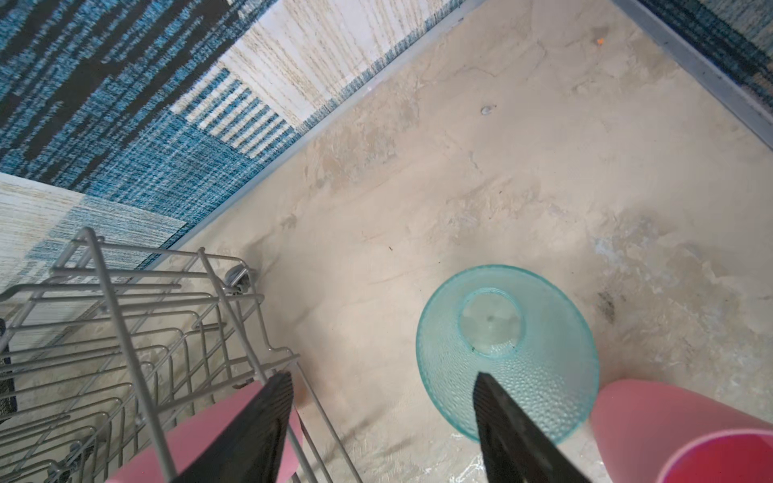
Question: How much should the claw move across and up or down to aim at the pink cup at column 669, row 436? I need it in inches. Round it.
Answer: 5 inches to the right and 2 inches down

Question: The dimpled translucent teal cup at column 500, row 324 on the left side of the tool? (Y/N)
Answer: N

